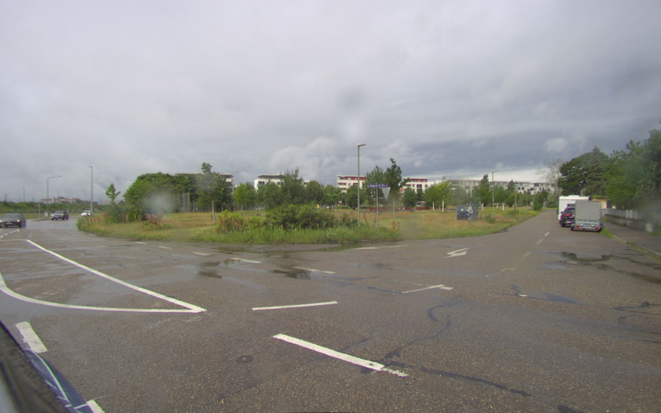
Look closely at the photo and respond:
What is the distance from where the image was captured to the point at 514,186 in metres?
57.6

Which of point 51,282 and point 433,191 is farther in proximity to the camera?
point 433,191

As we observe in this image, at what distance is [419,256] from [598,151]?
63130 mm

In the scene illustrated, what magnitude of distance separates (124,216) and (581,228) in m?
37.7

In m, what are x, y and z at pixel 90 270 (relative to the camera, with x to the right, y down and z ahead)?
(-6.52, 1.76, 9.54)

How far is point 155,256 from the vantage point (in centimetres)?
1302

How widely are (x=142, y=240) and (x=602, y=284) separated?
2058 centimetres

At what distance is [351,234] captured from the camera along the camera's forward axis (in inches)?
716

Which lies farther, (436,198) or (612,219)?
(436,198)

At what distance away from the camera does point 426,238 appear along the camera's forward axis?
20.2m

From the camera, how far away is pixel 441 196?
205 feet

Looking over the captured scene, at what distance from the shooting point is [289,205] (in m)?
20.9

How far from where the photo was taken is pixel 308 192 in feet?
72.8

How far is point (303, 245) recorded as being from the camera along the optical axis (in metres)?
17.4

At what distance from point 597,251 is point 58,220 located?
7724 centimetres

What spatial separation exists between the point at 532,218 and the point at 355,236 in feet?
168

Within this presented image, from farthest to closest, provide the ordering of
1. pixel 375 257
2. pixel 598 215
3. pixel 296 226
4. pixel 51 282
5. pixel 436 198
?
pixel 436 198 → pixel 598 215 → pixel 296 226 → pixel 375 257 → pixel 51 282

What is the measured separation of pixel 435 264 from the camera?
9.94m

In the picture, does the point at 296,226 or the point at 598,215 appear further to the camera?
the point at 598,215

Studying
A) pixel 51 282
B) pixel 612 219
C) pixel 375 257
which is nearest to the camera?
pixel 51 282

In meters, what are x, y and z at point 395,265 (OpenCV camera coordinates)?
(2.03, 1.71, 10.04)

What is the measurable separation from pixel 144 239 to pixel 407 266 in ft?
52.9

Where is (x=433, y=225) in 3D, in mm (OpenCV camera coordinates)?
(9824, 1805, 31257)
